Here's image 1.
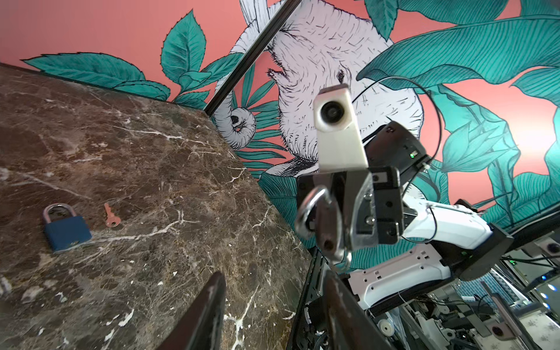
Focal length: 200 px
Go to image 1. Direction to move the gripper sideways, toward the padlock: left.
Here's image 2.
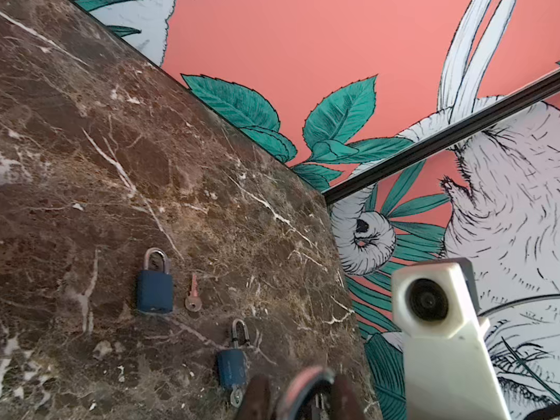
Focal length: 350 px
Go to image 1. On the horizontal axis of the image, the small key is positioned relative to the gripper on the left.
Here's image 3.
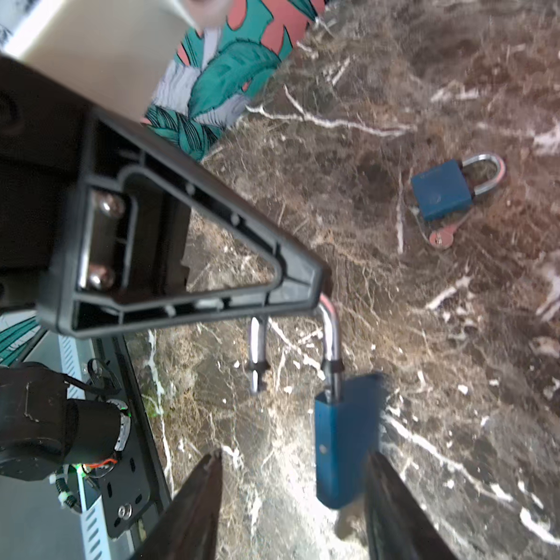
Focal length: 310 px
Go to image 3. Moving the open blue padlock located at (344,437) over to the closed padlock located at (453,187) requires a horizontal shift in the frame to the right.
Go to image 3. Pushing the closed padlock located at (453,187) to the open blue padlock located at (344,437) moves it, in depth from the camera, closer
